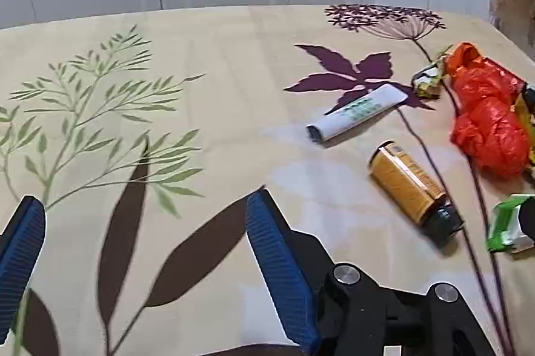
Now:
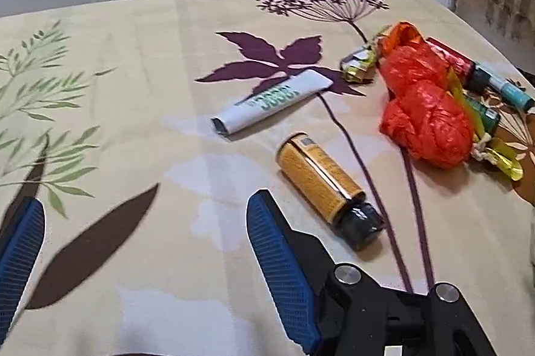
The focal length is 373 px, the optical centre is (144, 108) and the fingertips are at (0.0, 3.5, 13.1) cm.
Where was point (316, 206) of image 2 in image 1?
[405, 207]
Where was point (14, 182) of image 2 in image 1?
[118, 181]
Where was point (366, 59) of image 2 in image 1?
[435, 76]
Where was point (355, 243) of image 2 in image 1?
[439, 240]
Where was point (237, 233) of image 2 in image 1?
[339, 232]
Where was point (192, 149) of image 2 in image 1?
[291, 154]
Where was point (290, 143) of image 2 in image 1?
[382, 150]
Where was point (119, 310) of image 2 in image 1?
[241, 305]
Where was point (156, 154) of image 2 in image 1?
[258, 157]
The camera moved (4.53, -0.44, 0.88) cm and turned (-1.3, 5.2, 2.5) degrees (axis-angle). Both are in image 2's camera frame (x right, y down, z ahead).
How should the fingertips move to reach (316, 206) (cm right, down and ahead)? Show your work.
In image 1: (405, 207)
Lens distortion: too large to triangulate
Estimated depth ~ 17.0 cm
Right of the camera ~ 8.7 cm
Down from the camera ~ 5.0 cm
From the fingertips = (right, down, depth) - fingertips = (8.7, 5.0, 17.0) - (0.0, 3.5, 13.1) = (8.7, 1.5, 3.9) cm
Between the fingers? no
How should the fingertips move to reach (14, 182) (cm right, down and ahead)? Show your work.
In image 1: (118, 181)
Lens distortion: too large to triangulate
Estimated depth ~ 21.8 cm
Right of the camera ~ -8.1 cm
Down from the camera ~ 4.6 cm
From the fingertips = (right, down, depth) - fingertips = (-8.1, 4.6, 21.8) - (0.0, 3.5, 13.1) = (-8.1, 1.1, 8.7) cm
Between the fingers? no
